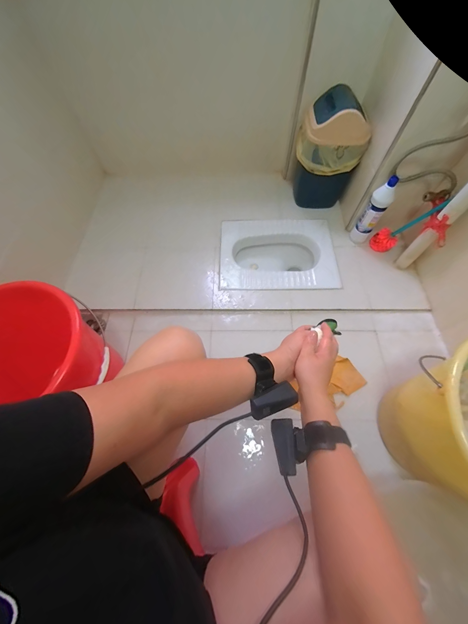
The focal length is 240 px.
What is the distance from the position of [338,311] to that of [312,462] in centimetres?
68.5

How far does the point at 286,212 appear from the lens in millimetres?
1114

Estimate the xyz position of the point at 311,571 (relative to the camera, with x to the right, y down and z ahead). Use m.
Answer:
(0.090, 0.300, 0.273)

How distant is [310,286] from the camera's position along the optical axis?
36.75 inches

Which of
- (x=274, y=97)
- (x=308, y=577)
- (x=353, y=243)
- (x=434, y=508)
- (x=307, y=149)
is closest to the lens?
(x=308, y=577)

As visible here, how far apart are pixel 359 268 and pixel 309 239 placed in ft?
0.799

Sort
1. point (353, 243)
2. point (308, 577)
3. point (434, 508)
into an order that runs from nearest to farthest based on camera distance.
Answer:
point (308, 577) < point (434, 508) < point (353, 243)

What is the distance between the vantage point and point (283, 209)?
3.668 ft

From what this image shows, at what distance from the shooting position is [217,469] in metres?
0.703

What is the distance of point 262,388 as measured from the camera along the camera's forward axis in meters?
0.355

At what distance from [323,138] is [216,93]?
0.403 metres

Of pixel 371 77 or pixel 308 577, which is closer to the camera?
pixel 308 577

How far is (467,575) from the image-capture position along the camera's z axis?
0.532 m

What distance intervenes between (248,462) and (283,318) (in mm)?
485

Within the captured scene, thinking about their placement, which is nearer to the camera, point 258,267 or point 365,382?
point 365,382

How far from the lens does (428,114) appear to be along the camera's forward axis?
645mm

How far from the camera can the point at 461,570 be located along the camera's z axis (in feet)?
1.767

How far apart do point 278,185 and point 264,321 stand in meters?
0.607

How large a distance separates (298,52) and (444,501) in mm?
1400

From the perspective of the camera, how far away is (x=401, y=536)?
0.586 m

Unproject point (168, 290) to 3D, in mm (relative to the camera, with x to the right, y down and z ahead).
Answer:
(-294, -95, 1056)

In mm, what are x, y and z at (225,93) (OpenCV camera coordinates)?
(-25, -648, 699)
